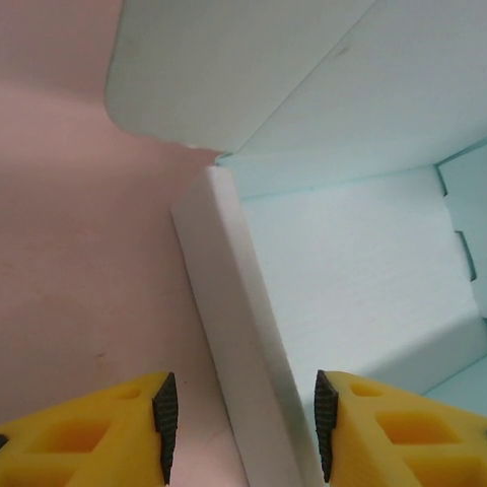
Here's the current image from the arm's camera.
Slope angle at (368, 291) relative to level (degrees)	0
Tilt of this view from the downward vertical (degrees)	30
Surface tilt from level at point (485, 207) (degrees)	78
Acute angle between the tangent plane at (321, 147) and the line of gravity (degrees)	4
